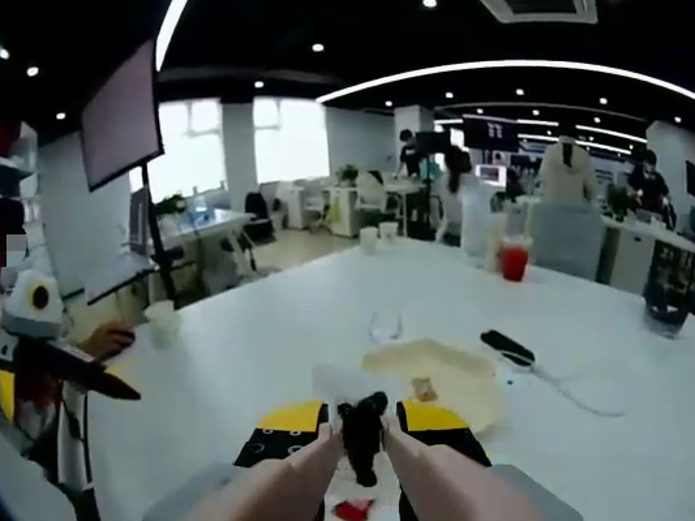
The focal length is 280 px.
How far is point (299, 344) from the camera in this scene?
0.500m

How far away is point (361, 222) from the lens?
13.612 feet

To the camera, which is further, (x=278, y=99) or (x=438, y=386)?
(x=278, y=99)

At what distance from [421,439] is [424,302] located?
571mm

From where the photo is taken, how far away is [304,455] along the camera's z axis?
6.5 cm

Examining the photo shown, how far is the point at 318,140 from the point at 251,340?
227.54 inches

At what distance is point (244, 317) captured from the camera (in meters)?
0.608

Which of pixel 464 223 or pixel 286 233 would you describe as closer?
pixel 464 223

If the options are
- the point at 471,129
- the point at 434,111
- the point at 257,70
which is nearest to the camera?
the point at 471,129

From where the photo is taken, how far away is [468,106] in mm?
5287

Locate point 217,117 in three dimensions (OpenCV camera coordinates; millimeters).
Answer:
(-2357, -2571, 4074)

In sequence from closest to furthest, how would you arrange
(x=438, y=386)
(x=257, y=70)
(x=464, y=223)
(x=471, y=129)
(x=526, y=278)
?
(x=438, y=386)
(x=526, y=278)
(x=464, y=223)
(x=471, y=129)
(x=257, y=70)

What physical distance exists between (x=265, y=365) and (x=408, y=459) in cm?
42.8

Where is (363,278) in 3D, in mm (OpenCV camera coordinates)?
(44, 50, 781)

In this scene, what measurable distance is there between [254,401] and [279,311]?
0.279 metres

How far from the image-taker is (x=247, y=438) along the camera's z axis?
29.5cm

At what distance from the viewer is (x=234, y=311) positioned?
2.089 feet

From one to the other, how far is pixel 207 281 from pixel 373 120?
573.2 centimetres

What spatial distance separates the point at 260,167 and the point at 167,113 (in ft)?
6.984

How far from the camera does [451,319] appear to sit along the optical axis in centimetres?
54.0

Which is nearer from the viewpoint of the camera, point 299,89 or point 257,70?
point 257,70

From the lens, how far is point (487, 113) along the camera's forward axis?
5.392 m

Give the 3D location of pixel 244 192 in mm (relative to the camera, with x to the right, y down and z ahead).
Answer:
(-1925, -1285, 4796)
